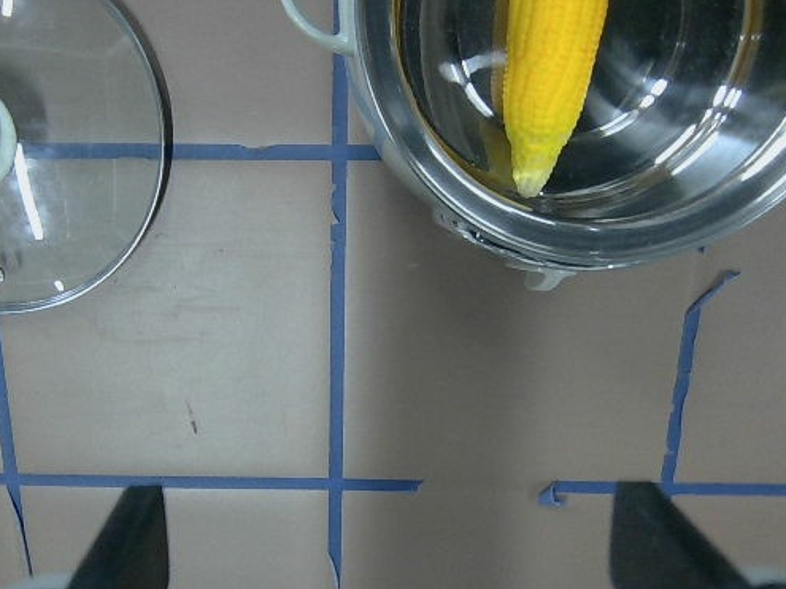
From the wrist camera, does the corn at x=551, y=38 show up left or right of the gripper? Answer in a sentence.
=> The answer is right.
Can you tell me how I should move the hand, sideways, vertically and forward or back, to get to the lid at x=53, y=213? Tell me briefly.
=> Estimate: 204 mm left, 40 mm up and 340 mm forward.
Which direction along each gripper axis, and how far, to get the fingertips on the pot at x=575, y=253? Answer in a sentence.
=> Using the gripper's own axes, the move from the fingertips to the pot at x=575, y=253 is 99 mm right, 30 mm up and 207 mm forward.
